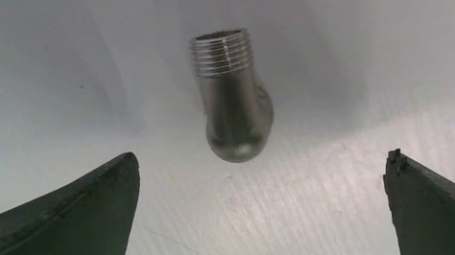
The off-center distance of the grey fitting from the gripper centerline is 0.8 cm to the left.
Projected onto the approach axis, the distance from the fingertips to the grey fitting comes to 0.9 cm.
